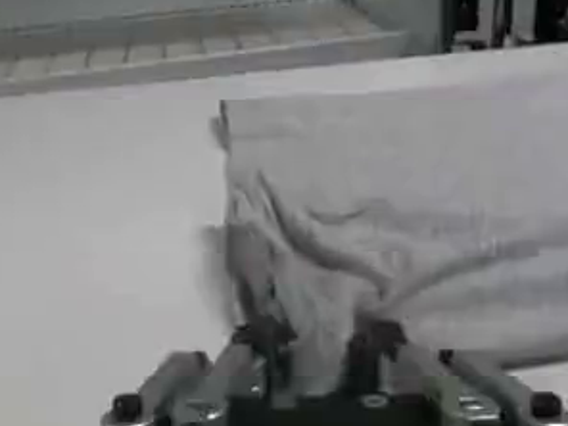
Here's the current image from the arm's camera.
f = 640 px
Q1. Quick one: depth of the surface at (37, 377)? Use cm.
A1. 22 cm.

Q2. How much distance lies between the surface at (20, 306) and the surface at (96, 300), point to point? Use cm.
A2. 3 cm.

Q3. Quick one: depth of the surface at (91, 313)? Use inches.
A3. 10 in.

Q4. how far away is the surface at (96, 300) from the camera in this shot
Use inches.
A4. 10 in.

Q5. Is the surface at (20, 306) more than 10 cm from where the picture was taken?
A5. Yes.

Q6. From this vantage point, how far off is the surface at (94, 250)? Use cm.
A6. 29 cm.

